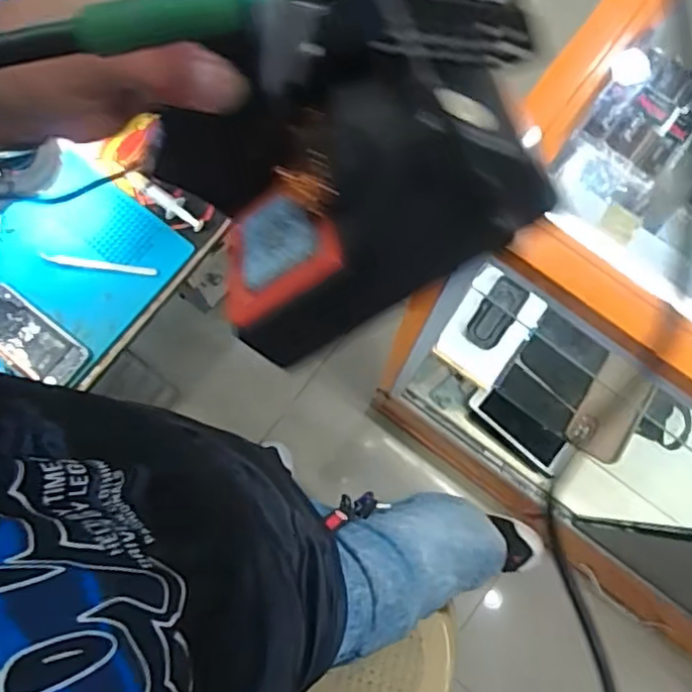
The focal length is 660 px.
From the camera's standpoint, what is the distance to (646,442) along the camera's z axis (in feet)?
3.933

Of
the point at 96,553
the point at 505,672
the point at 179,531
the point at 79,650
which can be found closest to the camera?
the point at 79,650

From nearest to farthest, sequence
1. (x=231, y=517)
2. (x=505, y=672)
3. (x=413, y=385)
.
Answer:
(x=231, y=517) < (x=413, y=385) < (x=505, y=672)

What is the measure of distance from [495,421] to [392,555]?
52.5 centimetres

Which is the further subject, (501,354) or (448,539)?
(501,354)

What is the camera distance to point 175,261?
2.798 feet

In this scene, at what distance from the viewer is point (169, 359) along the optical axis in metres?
1.547

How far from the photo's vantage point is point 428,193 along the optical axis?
204 mm

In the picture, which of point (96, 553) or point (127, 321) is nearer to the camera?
point (96, 553)

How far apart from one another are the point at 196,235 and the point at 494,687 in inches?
49.65

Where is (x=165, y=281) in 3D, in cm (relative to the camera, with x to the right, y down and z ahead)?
(-23.2, -8.2, 85.4)

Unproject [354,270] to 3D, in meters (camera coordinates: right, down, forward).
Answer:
(0.003, -0.026, 0.228)

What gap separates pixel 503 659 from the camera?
154.9cm

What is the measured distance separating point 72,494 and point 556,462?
0.963 metres

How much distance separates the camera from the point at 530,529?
52.13 inches

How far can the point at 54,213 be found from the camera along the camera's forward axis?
2.825 ft

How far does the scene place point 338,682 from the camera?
3.360ft

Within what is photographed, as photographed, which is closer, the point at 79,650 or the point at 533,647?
the point at 79,650

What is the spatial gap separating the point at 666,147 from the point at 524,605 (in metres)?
1.206

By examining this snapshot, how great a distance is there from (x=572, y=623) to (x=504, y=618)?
6.30 inches

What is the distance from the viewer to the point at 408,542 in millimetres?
751

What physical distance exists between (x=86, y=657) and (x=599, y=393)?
0.815 meters

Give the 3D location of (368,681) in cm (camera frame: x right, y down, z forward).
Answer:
(3.5, 51.5, 101.9)
